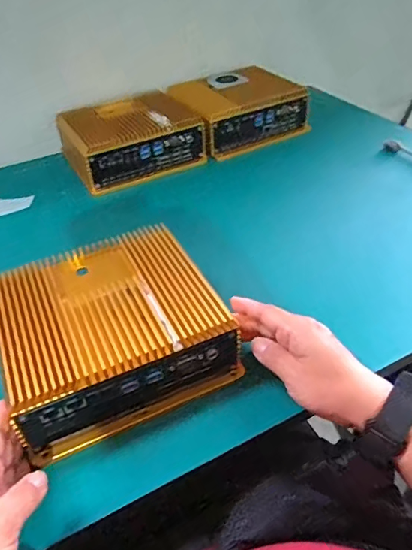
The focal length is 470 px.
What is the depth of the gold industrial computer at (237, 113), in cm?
77.7
